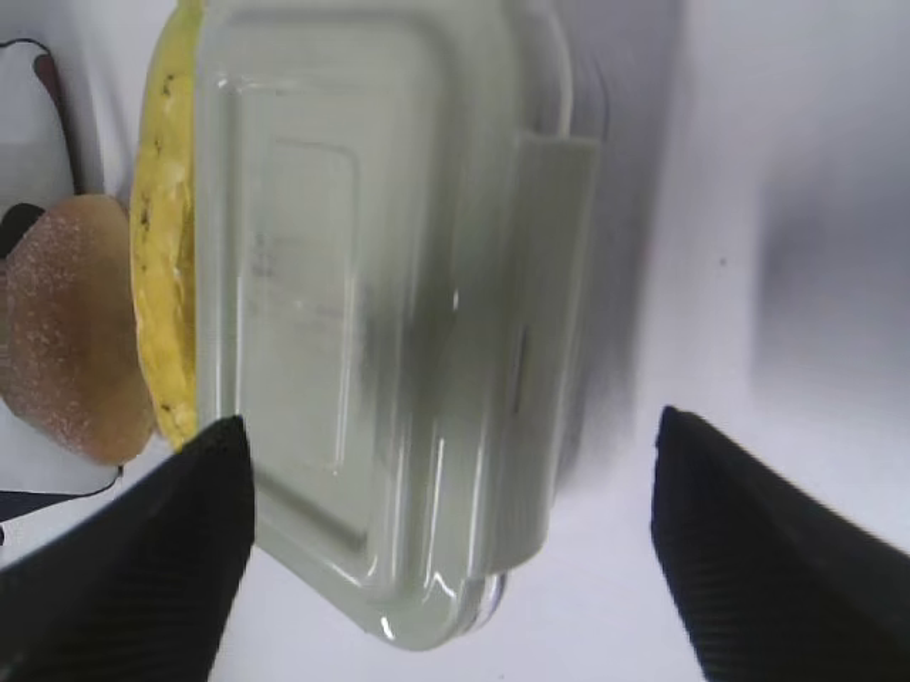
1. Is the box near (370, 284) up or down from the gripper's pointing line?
Up
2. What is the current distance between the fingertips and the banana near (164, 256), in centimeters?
Around 16.2 centimeters
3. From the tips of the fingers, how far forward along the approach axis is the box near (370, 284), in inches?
Around 1.2 inches
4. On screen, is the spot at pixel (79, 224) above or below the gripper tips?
Above
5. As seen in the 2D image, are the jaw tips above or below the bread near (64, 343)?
Below
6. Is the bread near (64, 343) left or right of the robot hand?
Left
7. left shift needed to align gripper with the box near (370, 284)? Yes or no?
Yes
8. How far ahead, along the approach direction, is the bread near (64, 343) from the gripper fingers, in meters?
Around 0.151 meters
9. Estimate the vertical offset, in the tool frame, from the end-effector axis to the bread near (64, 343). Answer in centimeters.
Down: 5.1 centimeters
